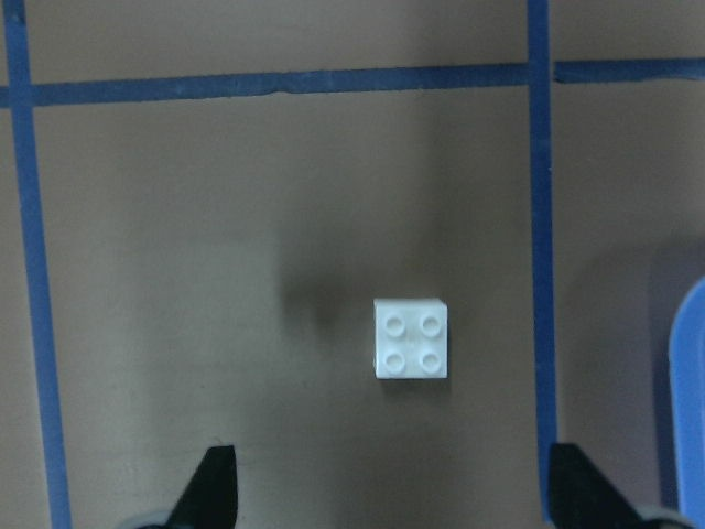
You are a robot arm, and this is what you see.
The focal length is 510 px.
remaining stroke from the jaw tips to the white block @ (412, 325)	62 millimetres
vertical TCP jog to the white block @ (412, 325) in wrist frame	Up by 26 millimetres
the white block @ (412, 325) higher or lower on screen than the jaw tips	Higher
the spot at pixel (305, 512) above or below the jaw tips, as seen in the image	Below
